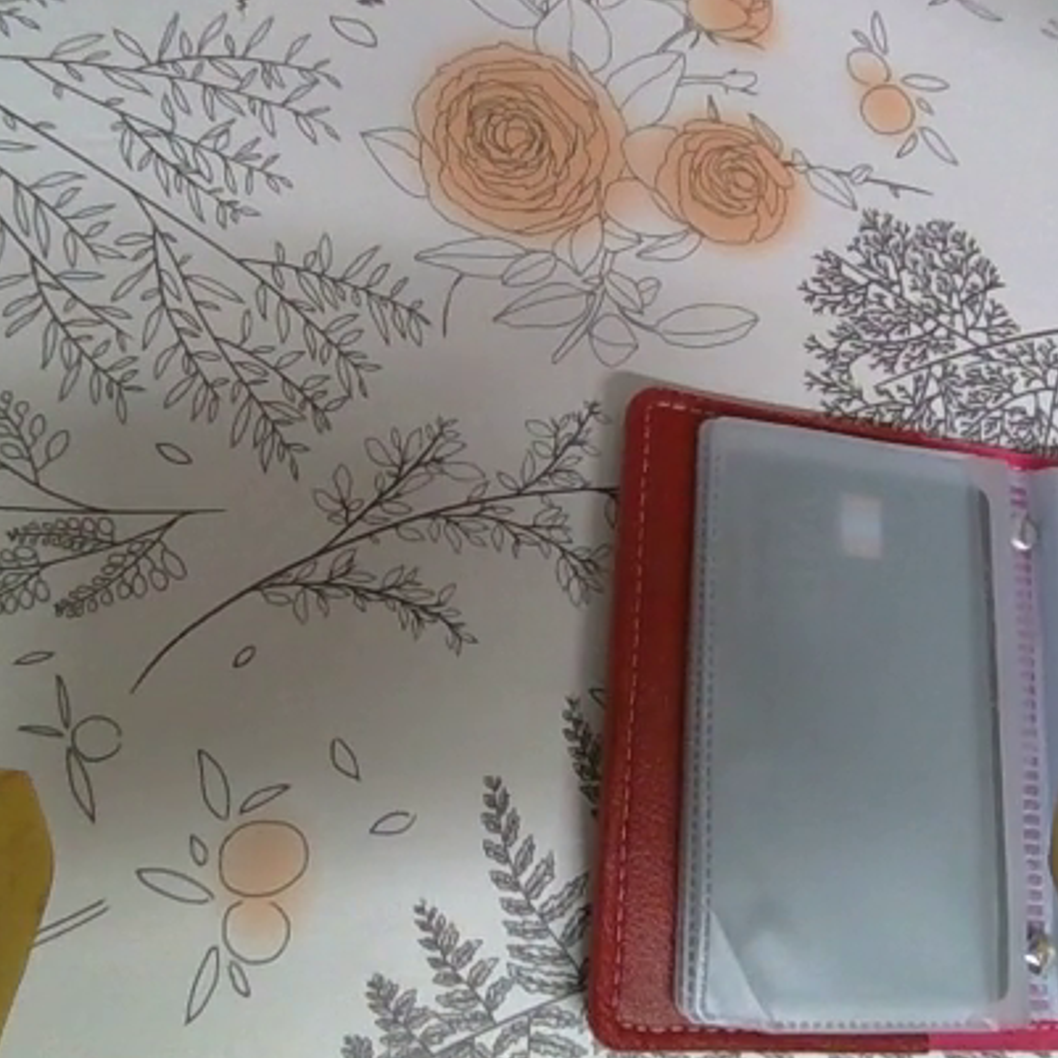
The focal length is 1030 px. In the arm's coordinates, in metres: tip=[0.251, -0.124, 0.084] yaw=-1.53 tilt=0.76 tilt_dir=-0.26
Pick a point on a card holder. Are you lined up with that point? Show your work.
Card holder: pixel (842, 724)
Going straight down, the gripper lands at: (429, 774)
Gap right in the image ~ 0.068 m
Gap up in the image ~ 0.006 m
Image right, in the arm's axes = (cos(yaw), sin(yaw)) = (cos(-1.53), sin(-1.53)) = (0.041, -0.999)
Image up, in the arm's axes = (-sin(yaw), cos(yaw)) = (0.999, 0.041)
Move = gap right * image right + gap up * image up = 0.068 * (0.041, -0.999) + 0.006 * (0.999, 0.041) = (0.009, -0.068) m
Goal = tip + move = (0.251, -0.124) + (0.009, -0.068) = (0.260, -0.192) m
Distance to move = sqrt(0.009**2 + (-0.068)**2) = 0.069 m
Lined up (within 0.02 m)? 0.069 >= 0.02, so no
